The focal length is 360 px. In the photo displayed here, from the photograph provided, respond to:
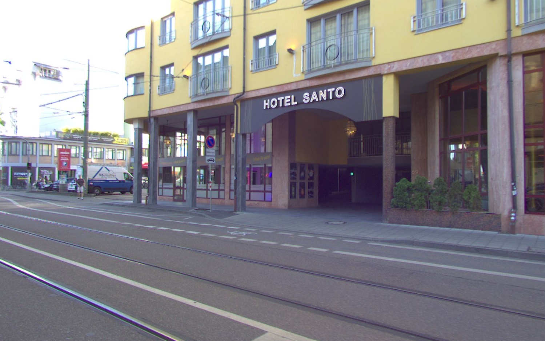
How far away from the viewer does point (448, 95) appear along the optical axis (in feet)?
48.7

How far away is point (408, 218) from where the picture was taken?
38.1 feet

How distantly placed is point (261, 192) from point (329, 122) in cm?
589

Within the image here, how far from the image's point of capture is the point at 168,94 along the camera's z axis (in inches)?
786

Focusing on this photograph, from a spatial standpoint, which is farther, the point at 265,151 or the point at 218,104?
the point at 265,151

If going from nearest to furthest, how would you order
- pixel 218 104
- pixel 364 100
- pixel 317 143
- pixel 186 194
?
pixel 364 100 < pixel 218 104 < pixel 186 194 < pixel 317 143

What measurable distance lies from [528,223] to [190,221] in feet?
38.7

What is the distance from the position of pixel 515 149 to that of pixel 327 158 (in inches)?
466

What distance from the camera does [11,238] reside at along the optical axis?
31.0 feet

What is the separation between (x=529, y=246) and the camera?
27.6ft

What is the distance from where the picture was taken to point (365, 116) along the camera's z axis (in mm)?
12628

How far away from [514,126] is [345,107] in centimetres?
522

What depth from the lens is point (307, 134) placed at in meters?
19.7

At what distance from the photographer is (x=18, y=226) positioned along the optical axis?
12254mm

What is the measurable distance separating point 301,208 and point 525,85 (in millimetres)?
11341

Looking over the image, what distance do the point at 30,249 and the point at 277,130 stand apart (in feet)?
41.3

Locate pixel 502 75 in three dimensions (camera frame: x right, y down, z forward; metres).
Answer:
(6.44, -2.58, 10.14)

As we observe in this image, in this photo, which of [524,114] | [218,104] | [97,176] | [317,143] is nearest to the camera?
[524,114]

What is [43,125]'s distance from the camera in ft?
174

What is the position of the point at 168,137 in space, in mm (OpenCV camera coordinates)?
(-6495, -1998, 22637)

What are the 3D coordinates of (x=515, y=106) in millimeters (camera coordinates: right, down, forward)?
(6634, -1693, 9888)

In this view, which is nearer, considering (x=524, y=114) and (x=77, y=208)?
(x=524, y=114)

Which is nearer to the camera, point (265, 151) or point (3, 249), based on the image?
point (3, 249)
